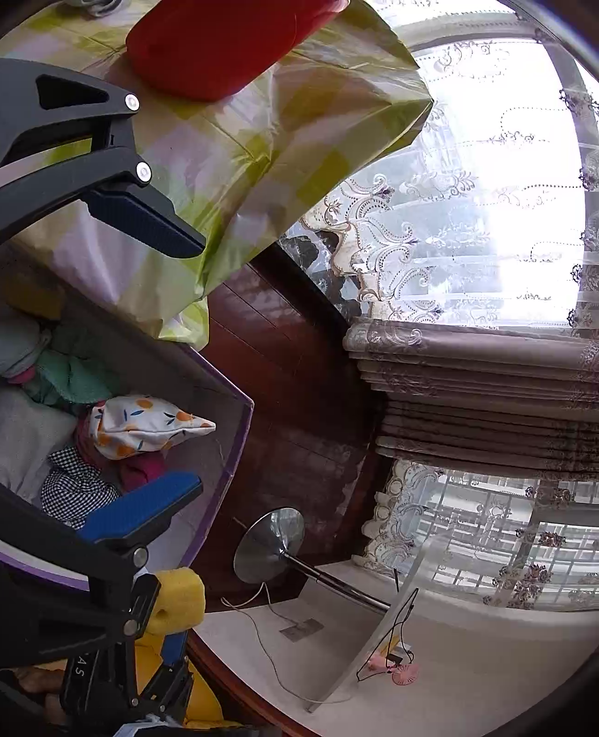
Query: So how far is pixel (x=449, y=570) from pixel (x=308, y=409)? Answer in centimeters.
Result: 132.2 centimetres
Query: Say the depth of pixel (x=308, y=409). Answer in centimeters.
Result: 124.0 centimetres
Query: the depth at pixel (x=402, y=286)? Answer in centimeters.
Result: 102.5 centimetres
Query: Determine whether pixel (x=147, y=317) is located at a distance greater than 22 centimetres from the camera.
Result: Nope
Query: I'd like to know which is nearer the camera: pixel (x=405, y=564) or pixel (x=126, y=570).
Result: Pixel (x=126, y=570)
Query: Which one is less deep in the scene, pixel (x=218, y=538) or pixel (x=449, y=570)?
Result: Pixel (x=218, y=538)
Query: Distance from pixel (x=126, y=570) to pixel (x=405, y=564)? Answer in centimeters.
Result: 181.4 centimetres
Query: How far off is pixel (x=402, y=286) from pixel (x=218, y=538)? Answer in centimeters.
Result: 121.6 centimetres
